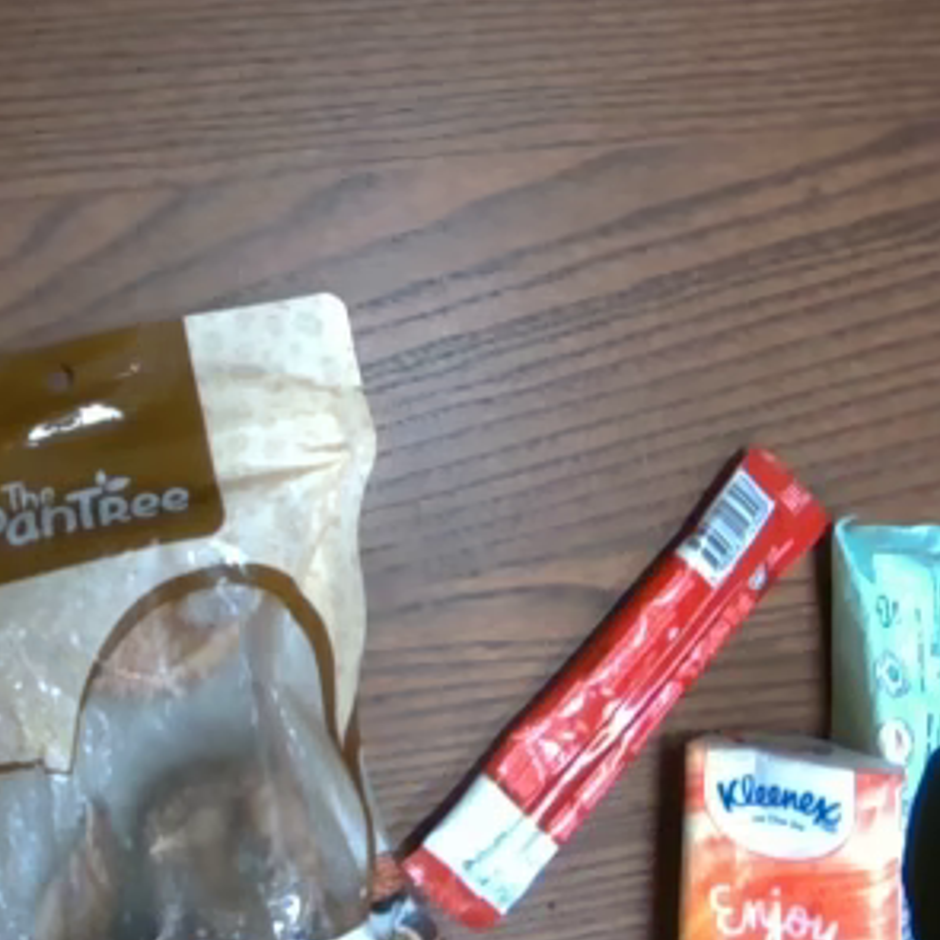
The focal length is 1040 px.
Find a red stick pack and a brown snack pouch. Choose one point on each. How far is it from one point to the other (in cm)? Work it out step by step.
Red stick pack: pixel (565, 753), depth ≈ 28.6 cm
Brown snack pouch: pixel (62, 546), depth ≈ 25.3 cm
Gap across the image ≈ 14.4 cm
Depth gap = 28.6 - 25.3 = 3.3 cm
Straight-line distance = sqrt(gap across the image^2 + depth gap^2) = sqrt(14.4^2 + 3.3^2) = 14.8 cm
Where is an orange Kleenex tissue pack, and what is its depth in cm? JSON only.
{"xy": [791, 861], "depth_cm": 26.7}
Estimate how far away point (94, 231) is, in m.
0.287
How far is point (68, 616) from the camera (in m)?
0.251
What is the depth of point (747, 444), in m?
0.312
